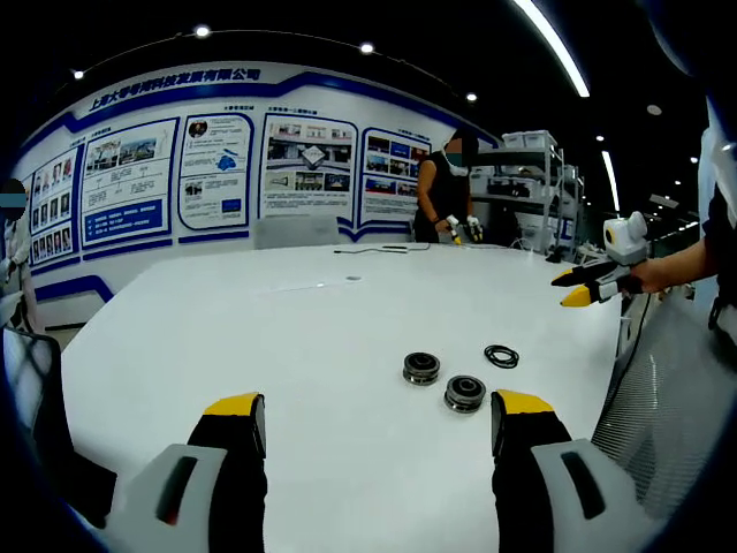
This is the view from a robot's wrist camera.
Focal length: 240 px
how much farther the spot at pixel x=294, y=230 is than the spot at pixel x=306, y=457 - 0.94m
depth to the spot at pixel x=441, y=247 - 1.32m
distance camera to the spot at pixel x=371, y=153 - 2.27m
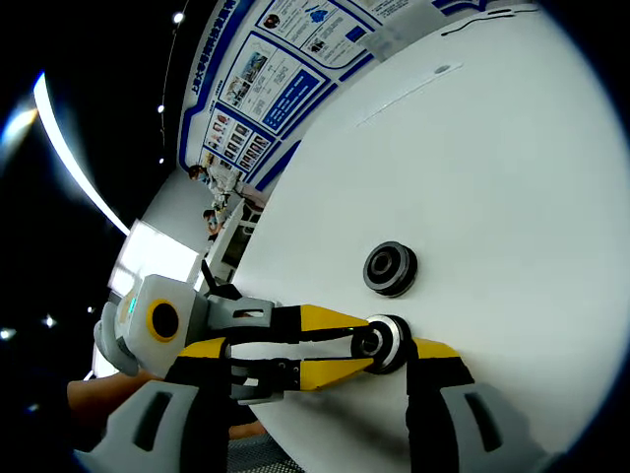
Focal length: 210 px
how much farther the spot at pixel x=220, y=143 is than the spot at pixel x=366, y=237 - 2.56m
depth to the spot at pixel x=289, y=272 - 0.32m
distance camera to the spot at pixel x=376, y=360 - 0.12m
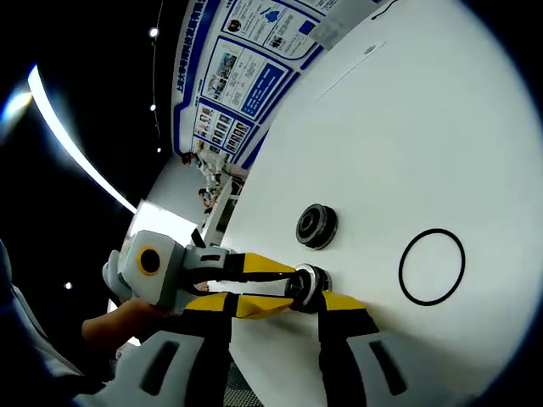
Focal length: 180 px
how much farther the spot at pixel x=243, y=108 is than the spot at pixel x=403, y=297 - 2.31m
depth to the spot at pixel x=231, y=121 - 2.70m
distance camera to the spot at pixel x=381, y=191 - 0.13m
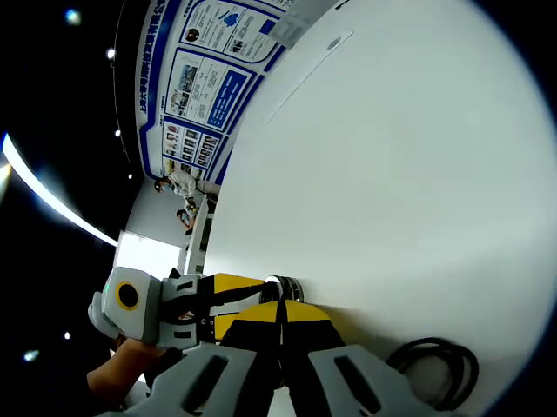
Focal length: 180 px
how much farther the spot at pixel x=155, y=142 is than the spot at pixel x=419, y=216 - 2.50m
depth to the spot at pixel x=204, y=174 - 3.48m
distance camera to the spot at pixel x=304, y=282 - 0.14m
